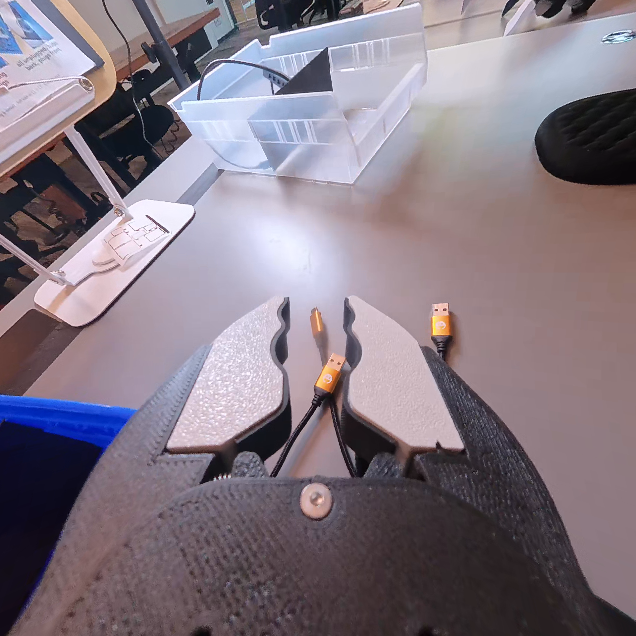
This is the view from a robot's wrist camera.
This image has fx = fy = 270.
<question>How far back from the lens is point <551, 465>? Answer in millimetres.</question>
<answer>~151 millimetres.</answer>
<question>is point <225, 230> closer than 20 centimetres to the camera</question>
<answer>No.</answer>
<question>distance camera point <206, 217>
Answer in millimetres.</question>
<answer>~387 millimetres.</answer>
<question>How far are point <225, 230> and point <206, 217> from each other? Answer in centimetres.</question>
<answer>~5.4 centimetres.</answer>
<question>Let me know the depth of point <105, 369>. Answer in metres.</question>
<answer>~0.279 metres.</answer>
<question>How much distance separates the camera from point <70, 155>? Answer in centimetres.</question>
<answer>~152.1 centimetres.</answer>
